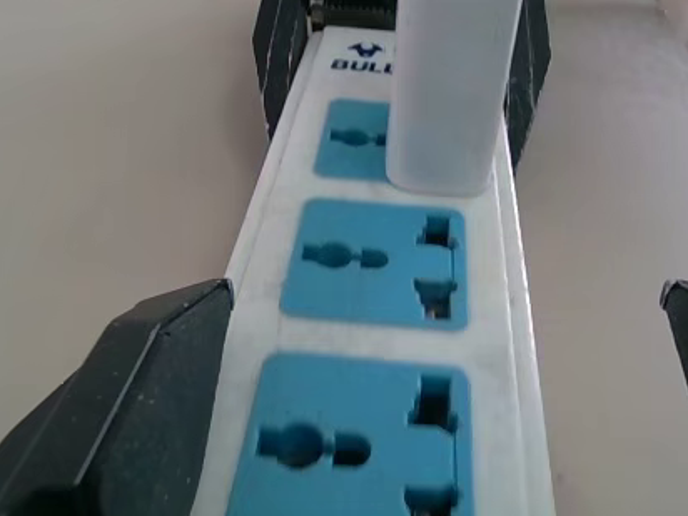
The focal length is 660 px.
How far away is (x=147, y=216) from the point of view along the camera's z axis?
0.637 ft

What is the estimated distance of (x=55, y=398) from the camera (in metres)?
0.068

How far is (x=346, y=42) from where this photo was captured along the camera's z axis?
0.653 feet

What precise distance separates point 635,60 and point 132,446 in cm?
27.1

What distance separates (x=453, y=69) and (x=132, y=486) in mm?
95

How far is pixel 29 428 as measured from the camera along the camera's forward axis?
0.065 metres

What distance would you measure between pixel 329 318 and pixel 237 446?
0.030 metres

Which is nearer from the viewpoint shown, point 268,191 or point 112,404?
point 112,404

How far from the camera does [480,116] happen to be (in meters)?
0.132

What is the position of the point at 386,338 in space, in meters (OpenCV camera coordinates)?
(0.007, 0.014, 0.115)

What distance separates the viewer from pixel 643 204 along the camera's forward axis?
0.201 metres

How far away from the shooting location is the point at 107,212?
0.194 meters

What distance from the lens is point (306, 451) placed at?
0.324ft

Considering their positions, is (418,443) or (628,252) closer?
(418,443)

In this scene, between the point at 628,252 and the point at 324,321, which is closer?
the point at 324,321

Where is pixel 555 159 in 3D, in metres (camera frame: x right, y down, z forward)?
(0.071, -0.033, 0.218)

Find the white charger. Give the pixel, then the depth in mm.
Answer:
[460,50], 124 mm

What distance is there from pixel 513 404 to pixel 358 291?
35 mm
